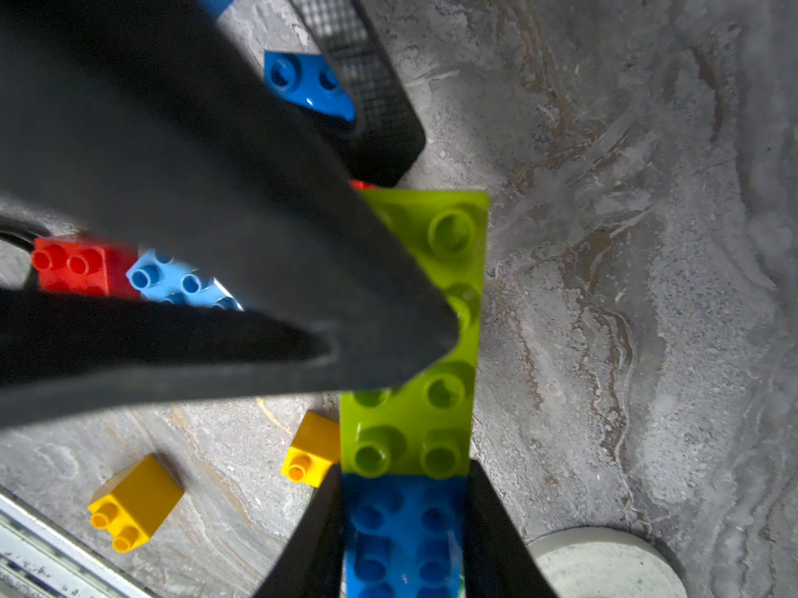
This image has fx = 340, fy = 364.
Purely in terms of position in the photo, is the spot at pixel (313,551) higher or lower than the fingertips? Lower.
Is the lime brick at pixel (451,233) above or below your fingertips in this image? Above.
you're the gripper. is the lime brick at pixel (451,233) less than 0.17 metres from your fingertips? Yes.
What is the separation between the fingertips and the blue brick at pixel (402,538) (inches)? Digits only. 0.5
